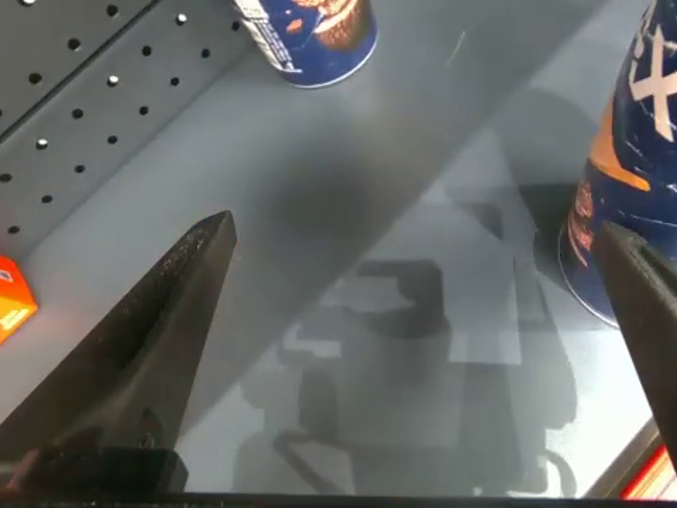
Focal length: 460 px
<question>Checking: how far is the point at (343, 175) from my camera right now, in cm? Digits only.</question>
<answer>24.2</answer>
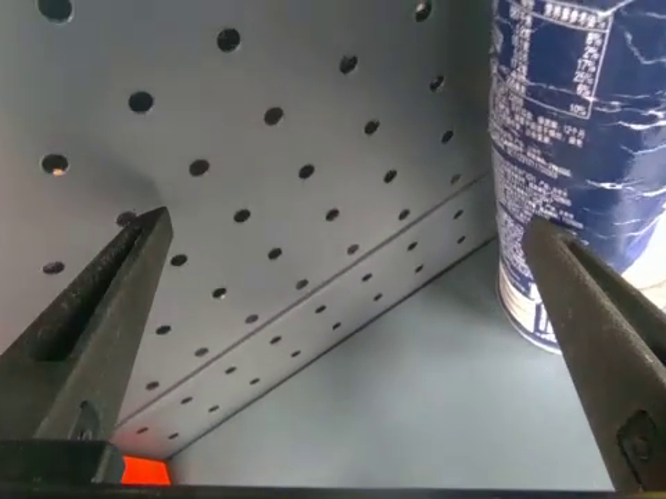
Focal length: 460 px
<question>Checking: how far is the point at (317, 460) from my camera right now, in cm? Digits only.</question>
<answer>21.1</answer>
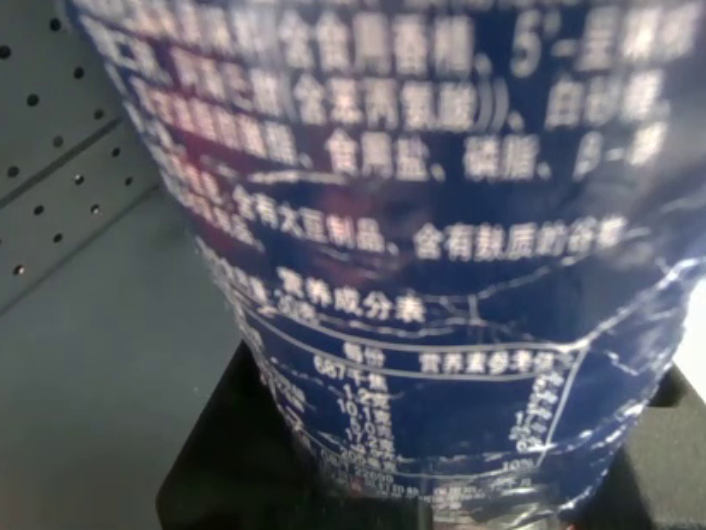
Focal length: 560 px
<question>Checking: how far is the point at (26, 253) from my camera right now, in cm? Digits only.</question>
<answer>28.9</answer>
